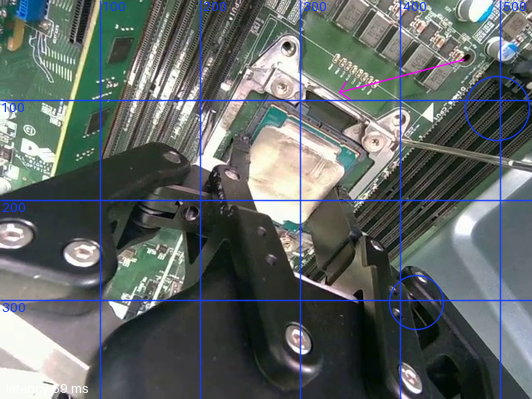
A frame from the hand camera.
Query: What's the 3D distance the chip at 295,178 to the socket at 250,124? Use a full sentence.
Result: The socket at 250,124 lies at a distance from the chip at 295,178 of about 3.1 cm.
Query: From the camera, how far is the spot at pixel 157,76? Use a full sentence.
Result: Relative to the camera, the spot at pixel 157,76 sits at a depth of 13.1 cm.
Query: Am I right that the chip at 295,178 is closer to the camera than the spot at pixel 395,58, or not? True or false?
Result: False.
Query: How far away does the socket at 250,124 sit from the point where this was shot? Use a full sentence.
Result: The z-distance from the camera to the socket at 250,124 is 14.1 cm.
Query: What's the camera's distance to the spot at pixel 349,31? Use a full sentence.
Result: The estimated depth of the spot at pixel 349,31 from the camera is 12.0 cm.
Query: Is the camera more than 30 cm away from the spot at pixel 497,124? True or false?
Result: False.
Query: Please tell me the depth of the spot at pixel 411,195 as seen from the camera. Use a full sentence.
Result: The distance from the camera to the spot at pixel 411,195 is 16.1 cm.
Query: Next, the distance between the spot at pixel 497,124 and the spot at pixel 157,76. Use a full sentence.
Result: The estimated distance from the spot at pixel 157,76 to the spot at pixel 497,124 is 14.3 cm.
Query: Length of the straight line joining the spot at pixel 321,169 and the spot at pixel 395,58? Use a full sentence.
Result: Between the spot at pixel 321,169 and the spot at pixel 395,58, the distance is 5.2 cm.
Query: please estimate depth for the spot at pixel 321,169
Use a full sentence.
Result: Measured from the camera, the spot at pixel 321,169 is 14.6 cm away.
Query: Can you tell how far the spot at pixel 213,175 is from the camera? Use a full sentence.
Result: The scene depth at the spot at pixel 213,175 is 11.4 cm.
